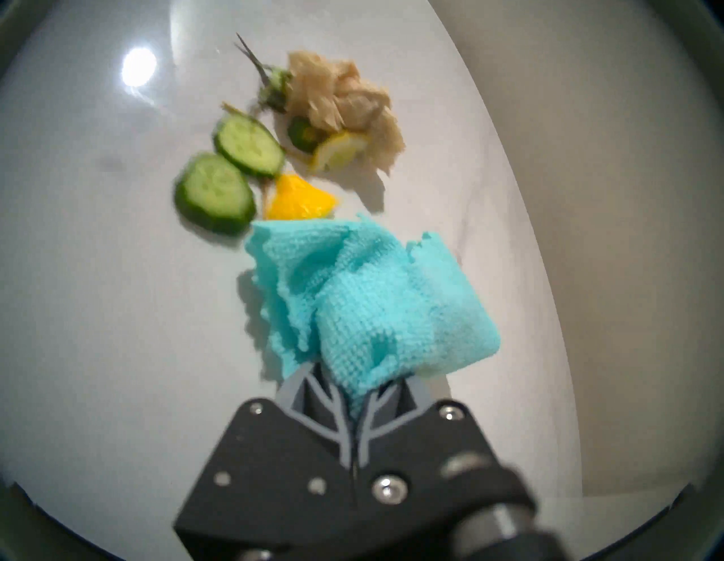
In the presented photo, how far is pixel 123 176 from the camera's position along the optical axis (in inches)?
2.86

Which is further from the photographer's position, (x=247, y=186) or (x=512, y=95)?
(x=512, y=95)

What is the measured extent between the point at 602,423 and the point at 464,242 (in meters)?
0.959

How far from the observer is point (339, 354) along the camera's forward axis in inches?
3.37

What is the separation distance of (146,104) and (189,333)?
81 millimetres

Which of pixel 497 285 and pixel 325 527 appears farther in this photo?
pixel 497 285

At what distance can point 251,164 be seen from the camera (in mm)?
104

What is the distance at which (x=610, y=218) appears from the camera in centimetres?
62.6

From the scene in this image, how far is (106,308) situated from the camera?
0.208 ft

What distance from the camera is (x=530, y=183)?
74.2 cm

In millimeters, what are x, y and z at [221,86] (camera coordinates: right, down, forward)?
(-59, -81, 105)

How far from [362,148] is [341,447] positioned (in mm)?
140

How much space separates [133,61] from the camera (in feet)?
0.254

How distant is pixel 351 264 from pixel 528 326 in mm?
373

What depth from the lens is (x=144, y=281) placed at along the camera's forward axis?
7.2 cm

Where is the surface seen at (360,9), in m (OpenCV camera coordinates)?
(0.003, -0.279, 0.242)

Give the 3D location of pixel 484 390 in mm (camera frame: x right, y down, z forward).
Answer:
(104, 93, 215)

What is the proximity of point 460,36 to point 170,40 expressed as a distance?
1.018 meters

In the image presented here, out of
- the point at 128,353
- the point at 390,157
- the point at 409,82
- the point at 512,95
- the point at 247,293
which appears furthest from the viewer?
the point at 512,95

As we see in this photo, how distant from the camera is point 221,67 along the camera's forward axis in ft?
0.350

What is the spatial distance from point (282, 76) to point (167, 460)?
157mm

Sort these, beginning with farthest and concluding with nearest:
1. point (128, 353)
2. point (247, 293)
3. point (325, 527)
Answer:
point (247, 293) → point (128, 353) → point (325, 527)

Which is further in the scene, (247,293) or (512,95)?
(512,95)
